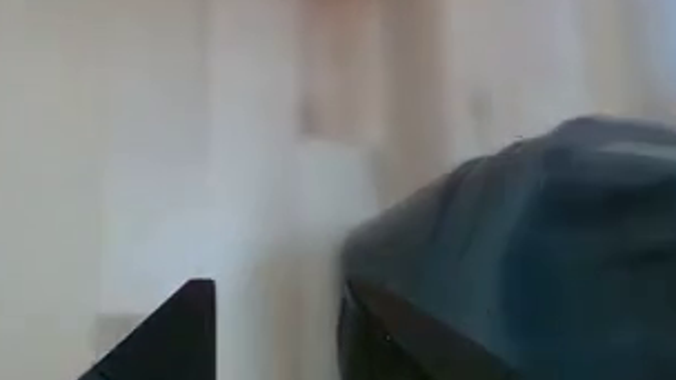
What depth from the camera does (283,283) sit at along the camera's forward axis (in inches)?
12.32

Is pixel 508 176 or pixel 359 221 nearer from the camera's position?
pixel 508 176

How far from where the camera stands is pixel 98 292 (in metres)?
0.271

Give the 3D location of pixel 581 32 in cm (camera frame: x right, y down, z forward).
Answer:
(13.7, -9.2, 44.7)

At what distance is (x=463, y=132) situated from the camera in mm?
384

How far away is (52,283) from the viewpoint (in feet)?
0.863

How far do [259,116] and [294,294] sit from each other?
8.1cm

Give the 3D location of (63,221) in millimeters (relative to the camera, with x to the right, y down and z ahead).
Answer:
(-108, 12, 270)

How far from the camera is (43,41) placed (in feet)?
0.926

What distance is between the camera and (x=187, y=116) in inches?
12.13

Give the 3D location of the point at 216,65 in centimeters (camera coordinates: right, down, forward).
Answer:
(-5.5, -5.6, 32.1)

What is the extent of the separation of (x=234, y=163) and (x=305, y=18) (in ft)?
0.281

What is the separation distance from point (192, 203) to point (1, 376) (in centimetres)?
10.3

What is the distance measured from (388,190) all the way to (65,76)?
0.519 ft

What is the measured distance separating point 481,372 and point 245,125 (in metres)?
0.255

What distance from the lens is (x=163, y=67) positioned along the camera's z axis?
0.307m

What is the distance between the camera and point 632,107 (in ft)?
1.485

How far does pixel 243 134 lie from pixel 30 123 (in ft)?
0.307

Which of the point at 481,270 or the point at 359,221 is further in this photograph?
the point at 359,221

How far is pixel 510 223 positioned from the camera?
238mm
